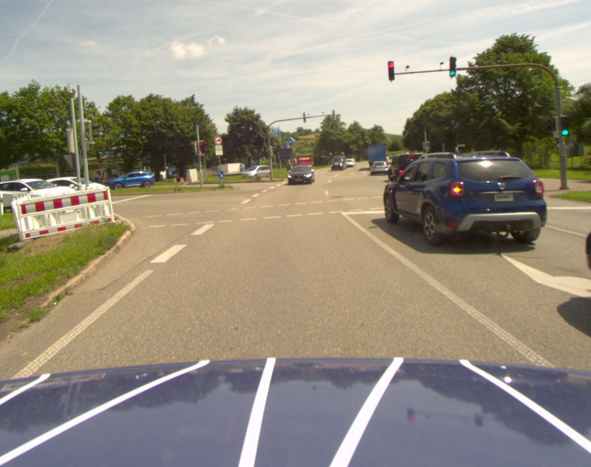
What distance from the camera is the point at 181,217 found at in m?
13.2

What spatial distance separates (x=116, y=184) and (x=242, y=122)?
1279 inches

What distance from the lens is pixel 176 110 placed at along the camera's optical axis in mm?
45826

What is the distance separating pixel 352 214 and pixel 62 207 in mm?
8266

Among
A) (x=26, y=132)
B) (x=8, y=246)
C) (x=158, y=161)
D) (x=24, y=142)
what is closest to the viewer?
(x=8, y=246)

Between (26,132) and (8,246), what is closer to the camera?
(8,246)

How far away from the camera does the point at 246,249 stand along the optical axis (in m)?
7.72

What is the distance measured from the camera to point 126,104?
43.8 m

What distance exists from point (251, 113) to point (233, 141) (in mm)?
6250

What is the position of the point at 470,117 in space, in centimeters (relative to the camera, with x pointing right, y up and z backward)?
(1885, 1265, -4053)

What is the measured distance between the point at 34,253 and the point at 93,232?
126cm

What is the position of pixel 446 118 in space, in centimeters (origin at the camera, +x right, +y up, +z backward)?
(1949, 1488, -4822)

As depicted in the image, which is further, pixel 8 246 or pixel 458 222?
pixel 8 246

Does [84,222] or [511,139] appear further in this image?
[511,139]

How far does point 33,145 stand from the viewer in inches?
1416

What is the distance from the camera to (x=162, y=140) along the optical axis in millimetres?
45093

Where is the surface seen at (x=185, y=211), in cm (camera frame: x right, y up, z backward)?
(-452, 92, -1519)

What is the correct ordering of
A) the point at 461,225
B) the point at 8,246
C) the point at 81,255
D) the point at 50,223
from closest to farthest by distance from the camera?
the point at 461,225 → the point at 81,255 → the point at 8,246 → the point at 50,223

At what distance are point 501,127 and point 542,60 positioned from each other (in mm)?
8388

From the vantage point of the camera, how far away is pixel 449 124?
4665 cm

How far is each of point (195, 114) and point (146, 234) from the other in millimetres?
44145

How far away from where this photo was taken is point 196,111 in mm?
49317

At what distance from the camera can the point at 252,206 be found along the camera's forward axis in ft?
51.4
